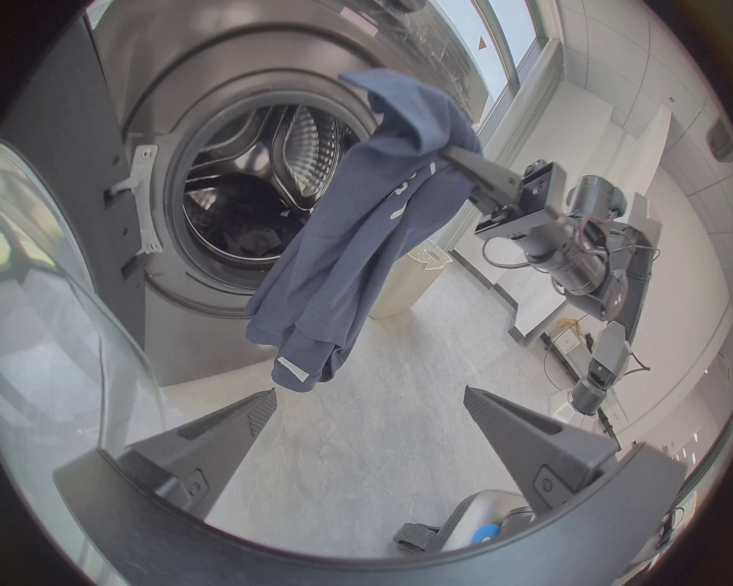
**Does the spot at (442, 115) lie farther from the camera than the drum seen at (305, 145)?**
no

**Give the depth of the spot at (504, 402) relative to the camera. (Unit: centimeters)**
6.9 centimeters

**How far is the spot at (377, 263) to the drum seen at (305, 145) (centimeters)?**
48.6 centimeters

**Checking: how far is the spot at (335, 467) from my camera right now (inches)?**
15.7 inches

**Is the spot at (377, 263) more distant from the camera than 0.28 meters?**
no

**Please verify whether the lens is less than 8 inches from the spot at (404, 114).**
yes

